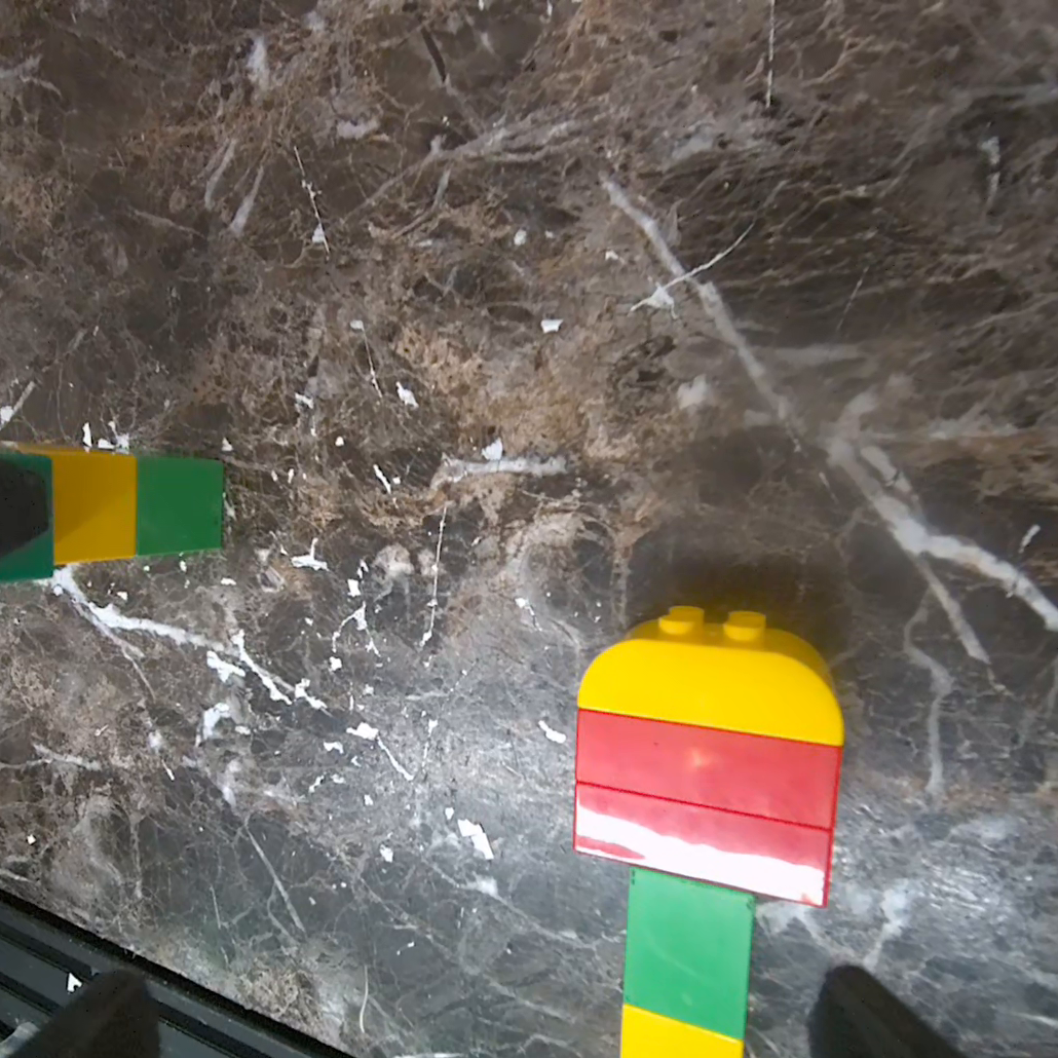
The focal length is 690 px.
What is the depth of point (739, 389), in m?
0.187
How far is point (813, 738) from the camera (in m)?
0.162
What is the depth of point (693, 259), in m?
0.187
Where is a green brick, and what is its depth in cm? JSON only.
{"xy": [688, 927], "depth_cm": 18.1}
